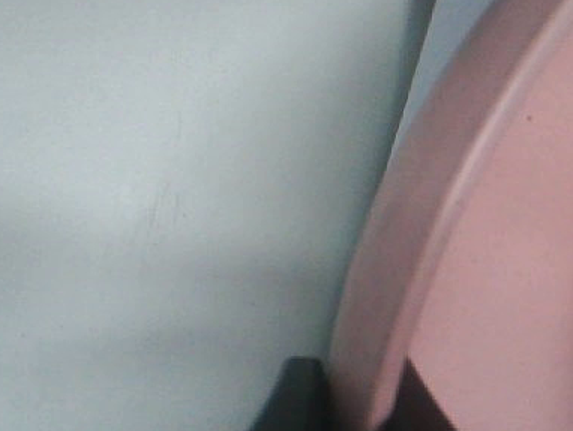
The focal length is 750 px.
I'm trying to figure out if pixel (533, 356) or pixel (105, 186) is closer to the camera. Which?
It's pixel (533, 356).
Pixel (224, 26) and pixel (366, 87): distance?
That's roughly 1.9 in.
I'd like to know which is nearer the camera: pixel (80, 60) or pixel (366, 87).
Closer: pixel (80, 60)
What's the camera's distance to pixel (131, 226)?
Approximately 7.4 in.
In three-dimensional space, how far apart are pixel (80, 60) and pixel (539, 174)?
~4.2 in
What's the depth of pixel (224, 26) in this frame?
7.6 in.
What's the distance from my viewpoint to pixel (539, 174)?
About 4.9 in from the camera.
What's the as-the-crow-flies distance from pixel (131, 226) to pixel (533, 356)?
My estimate is 4.0 in.
